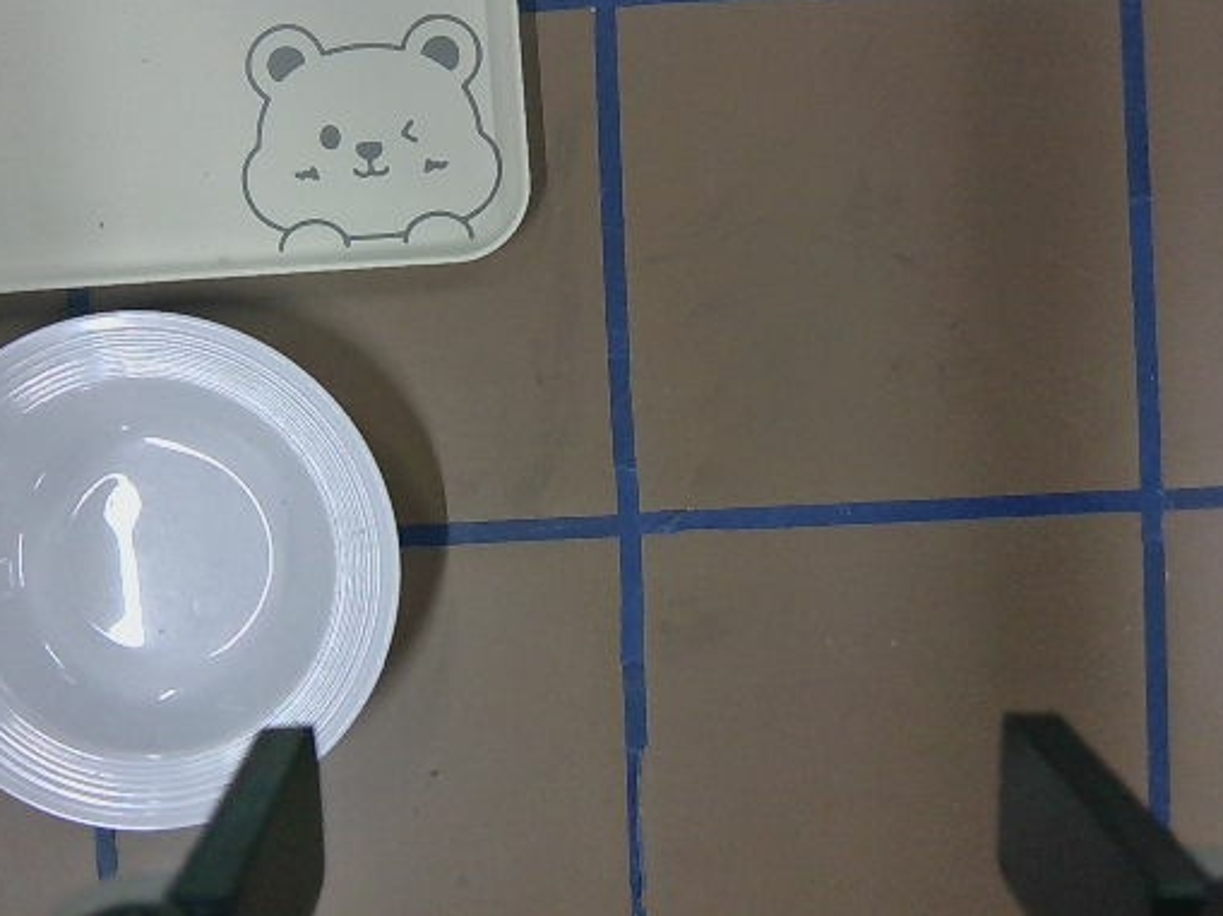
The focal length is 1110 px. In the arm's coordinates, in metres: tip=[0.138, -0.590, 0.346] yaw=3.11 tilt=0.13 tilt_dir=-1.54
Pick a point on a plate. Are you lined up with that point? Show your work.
Plate: pixel (138, 566)
Where the gripper would land: (606, 498)
Offset right in the picture ≈ -0.212 m
Offset up in the picture ≈ -0.028 m
Picture right, in the arm's axes = (cos(yaw), sin(yaw)) = (cos(3.11), sin(3.11)) = (-1.000, 0.032)
Picture up, in the arm's axes = (-sin(yaw), cos(yaw)) = (-0.032, -1.000)
Move = offset right × picture right + offset up × picture up = -0.212 × (-1.000, 0.032) + (-0.028) × (-0.032, -1.000) = (0.213, 0.021) m
Target = tip + move = (0.138, -0.590) + (0.213, 0.021) = (0.351, -0.569) m
Length of the move = √(0.213² + 0.021²) = 0.214 m
Lined up (within 0.02 m)? 0.214 ≥ 0.02, so no
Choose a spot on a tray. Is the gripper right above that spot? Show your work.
Tray: pixel (82, 75)
Where the gripper would land: (606, 498)
Offset right in the picture ≈ -0.232 m
Offset up in the picture ≈ 0.193 m
Picture right, in the arm's axes = (cos(yaw), sin(yaw)) = (cos(3.11), sin(3.11)) = (-1.000, 0.032)
Picture up, in the arm's axes = (-sin(yaw), cos(yaw)) = (-0.032, -1.000)
Move = offset right × picture right + offset up × picture up = -0.232 × (-1.000, 0.032) + 0.193 × (-0.032, -1.000) = (0.226, -0.200) m
Target = tip + move = (0.138, -0.590) + (0.226, -0.200) = (0.364, -0.790) m
Length of the move = √(0.226² + (-0.200)²) = 0.302 m
Lined up (within 0.02 m)? 0.302 ≥ 0.02, so no
